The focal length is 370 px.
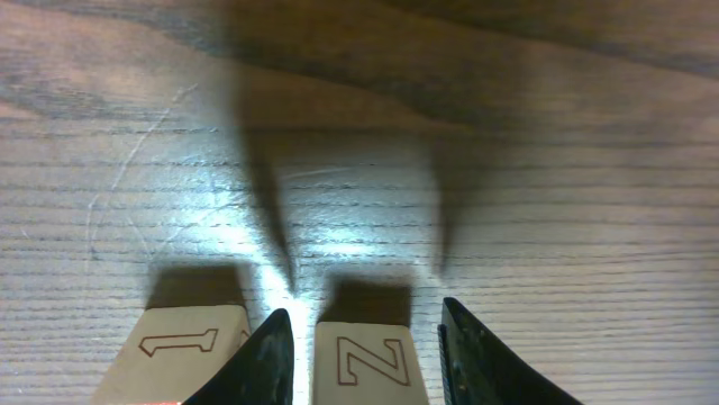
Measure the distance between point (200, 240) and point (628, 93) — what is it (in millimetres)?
111

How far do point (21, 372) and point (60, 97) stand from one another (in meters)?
0.092

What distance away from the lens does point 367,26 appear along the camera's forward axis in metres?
0.075

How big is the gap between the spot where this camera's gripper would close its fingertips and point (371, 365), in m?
0.011

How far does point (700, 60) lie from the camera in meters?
0.082

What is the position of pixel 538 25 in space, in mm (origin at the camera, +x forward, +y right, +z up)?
(77, 39, 37)

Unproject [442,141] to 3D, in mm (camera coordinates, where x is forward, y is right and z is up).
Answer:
(87, 21, 14)

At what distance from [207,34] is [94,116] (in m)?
0.032

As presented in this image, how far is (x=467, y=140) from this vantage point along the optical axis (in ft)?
0.286

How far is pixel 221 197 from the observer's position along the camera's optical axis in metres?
0.090

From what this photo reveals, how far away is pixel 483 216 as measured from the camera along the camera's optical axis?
0.319 feet

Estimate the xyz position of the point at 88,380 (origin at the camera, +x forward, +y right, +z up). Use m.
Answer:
(0.115, -0.086, -0.058)

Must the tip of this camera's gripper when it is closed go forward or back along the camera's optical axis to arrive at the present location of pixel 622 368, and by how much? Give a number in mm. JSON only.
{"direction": "forward", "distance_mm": 35}

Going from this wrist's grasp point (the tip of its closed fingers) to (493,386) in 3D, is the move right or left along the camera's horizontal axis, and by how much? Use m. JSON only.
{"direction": "right", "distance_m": 0.023}

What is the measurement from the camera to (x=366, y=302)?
0.354 feet

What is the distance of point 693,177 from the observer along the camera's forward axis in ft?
0.315

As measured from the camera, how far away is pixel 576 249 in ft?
0.342

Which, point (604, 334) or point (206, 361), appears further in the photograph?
point (604, 334)

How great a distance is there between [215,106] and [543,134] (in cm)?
7.7

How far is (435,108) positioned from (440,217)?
0.029m

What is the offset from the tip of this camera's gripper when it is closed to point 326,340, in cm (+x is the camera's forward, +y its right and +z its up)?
(0.9, -0.8, -0.5)

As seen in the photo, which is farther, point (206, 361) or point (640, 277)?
point (640, 277)

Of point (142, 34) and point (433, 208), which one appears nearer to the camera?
point (142, 34)

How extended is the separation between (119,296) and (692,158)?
15.8cm

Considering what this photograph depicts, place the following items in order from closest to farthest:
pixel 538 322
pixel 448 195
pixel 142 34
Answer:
pixel 142 34 < pixel 448 195 < pixel 538 322

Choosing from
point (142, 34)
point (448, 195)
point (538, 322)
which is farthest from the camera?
point (538, 322)

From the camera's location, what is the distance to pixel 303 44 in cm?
7.6
